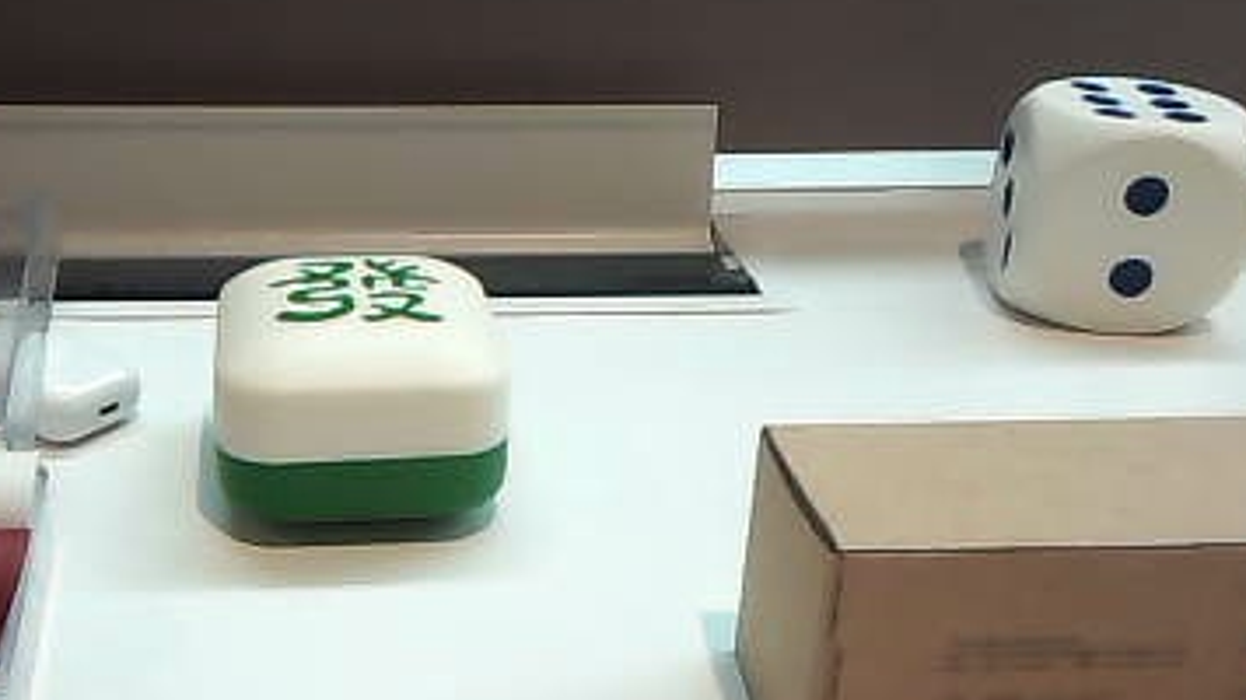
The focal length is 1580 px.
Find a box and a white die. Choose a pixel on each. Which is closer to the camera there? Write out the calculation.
Box: at (1212, 600), depth ~ 34.9 cm
White die: at (1125, 190), depth ~ 59.3 cm
Depths: 34.9 < 59.3
Closer to the camera: box
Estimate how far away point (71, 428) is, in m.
0.519
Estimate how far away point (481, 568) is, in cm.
45.8
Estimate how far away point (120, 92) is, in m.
0.718
